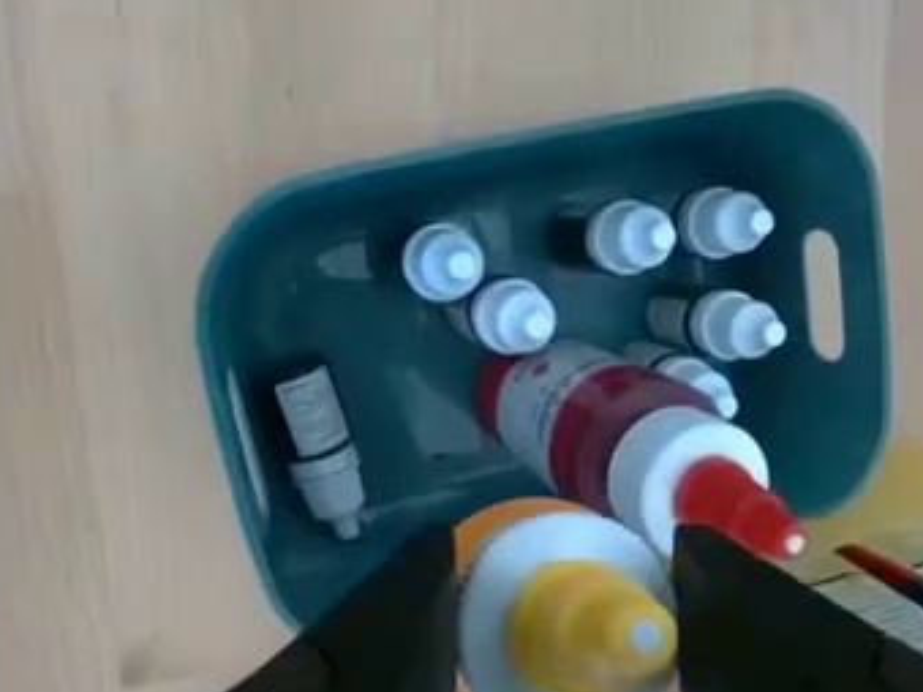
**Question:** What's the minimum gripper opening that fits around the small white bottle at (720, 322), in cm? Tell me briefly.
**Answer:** The small white bottle at (720, 322) is approximately 1.7 cm in width.

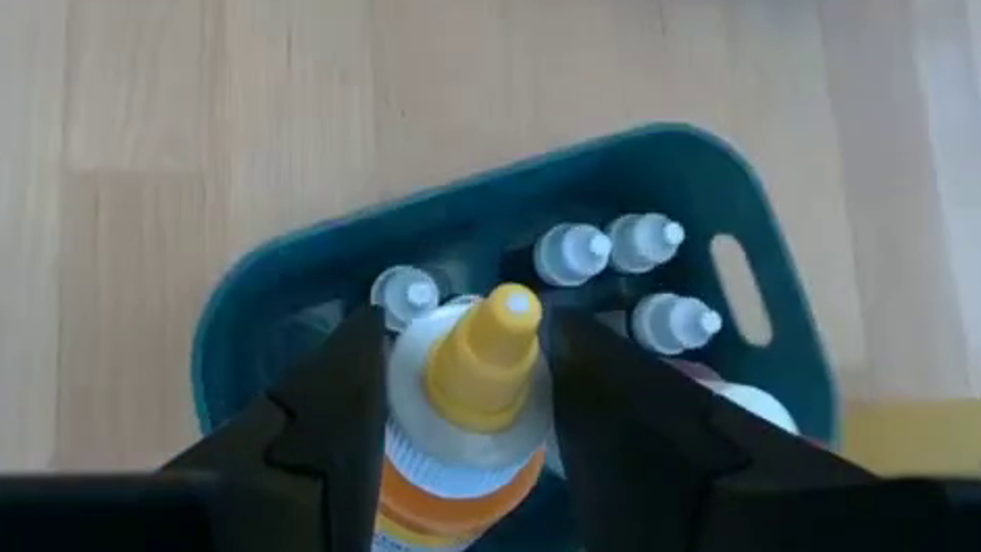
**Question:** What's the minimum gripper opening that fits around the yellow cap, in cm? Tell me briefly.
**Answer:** The yellow cap is approximately 1.4 cm in width.

